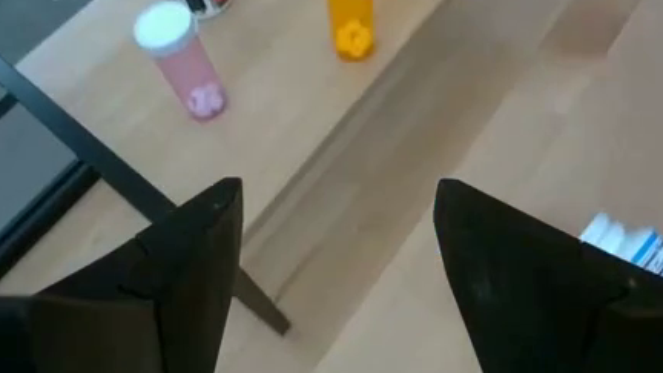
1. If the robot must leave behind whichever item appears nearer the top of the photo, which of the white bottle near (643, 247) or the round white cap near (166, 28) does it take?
The white bottle
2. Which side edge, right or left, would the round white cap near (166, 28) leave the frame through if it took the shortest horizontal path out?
Left
